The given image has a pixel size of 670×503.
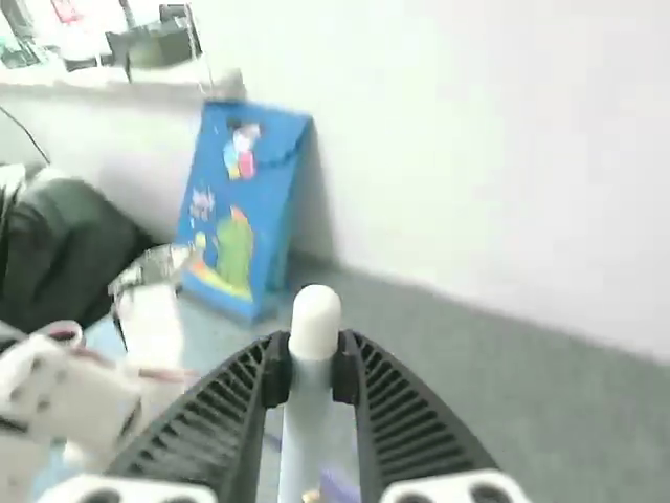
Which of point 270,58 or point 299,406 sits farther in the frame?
point 270,58

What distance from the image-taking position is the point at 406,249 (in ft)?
2.016

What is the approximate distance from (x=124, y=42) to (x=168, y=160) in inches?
7.36

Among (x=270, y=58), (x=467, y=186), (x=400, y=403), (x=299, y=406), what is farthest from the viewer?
(x=270, y=58)

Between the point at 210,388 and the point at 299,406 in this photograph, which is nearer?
the point at 210,388

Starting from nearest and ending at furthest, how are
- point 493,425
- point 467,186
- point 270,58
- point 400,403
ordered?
point 400,403 → point 493,425 → point 467,186 → point 270,58

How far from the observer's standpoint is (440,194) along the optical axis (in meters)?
0.540

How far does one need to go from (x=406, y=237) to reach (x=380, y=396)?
512 millimetres

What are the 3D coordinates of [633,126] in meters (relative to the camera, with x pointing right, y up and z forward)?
(0.240, 0.105, 0.394)

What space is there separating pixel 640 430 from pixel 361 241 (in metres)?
0.377

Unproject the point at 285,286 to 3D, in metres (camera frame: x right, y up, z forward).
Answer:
(-0.085, -0.049, 0.664)

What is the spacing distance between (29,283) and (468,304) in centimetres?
65.7

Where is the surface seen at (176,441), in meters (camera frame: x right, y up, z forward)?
(-0.030, -0.034, 0.084)

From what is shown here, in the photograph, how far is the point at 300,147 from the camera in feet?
1.959

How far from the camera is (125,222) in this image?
0.800 meters

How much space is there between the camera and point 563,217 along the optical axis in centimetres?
47.1

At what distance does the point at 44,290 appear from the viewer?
722 millimetres

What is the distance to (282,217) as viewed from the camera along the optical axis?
0.605m

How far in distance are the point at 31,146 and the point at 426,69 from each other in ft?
3.282

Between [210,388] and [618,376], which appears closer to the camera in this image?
[210,388]

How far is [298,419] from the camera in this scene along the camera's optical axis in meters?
0.128

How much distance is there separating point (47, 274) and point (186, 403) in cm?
75.2

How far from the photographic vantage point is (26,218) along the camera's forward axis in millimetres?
751
